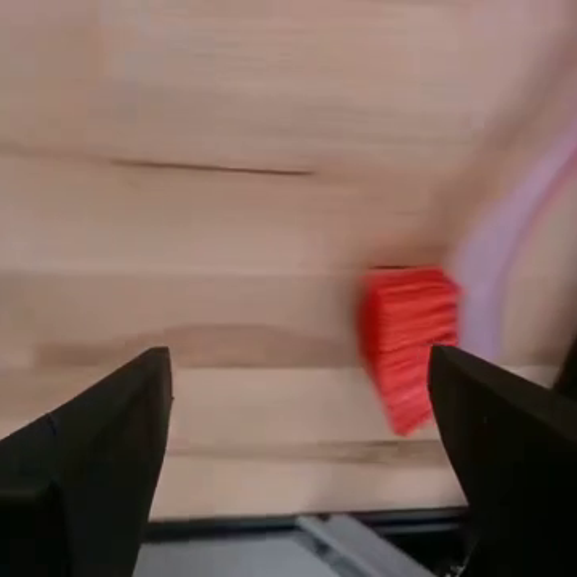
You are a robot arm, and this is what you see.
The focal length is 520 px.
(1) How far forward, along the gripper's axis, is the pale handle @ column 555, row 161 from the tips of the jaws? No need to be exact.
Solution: approx. 8 centimetres
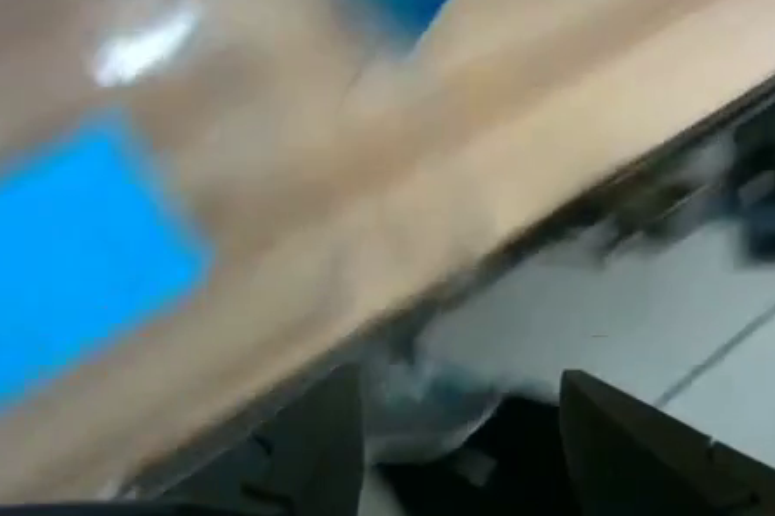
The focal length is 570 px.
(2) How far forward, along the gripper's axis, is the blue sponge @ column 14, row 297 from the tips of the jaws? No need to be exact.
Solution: approx. 8 centimetres
